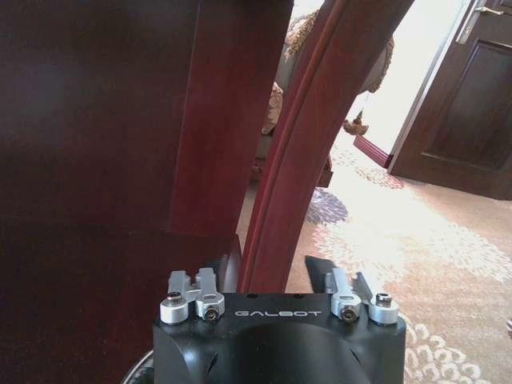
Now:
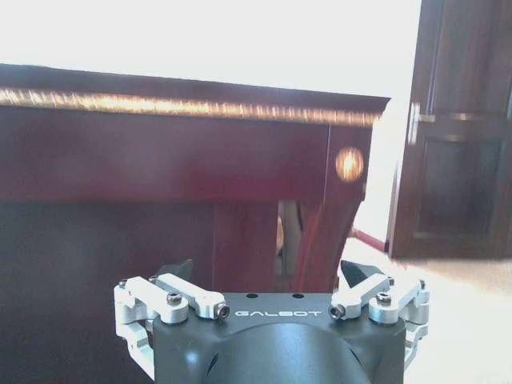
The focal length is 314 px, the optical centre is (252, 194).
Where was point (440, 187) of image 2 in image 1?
[471, 106]
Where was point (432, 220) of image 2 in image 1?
[447, 142]
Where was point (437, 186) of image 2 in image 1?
[468, 105]
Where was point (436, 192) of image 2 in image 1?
[464, 111]
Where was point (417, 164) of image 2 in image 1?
[456, 72]
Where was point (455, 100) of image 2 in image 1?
out of view
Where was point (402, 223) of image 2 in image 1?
[414, 139]
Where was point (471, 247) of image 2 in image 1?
[476, 180]
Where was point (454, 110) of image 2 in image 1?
out of view
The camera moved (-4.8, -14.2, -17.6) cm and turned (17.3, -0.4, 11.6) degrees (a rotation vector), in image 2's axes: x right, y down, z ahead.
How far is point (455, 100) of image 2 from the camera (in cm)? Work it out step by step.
Same point in image 1: out of view, so can't triangulate
Depth ~ 182.9 cm
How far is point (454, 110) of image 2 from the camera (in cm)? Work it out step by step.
Same point in image 1: out of view, so can't triangulate
Depth ~ 183.5 cm
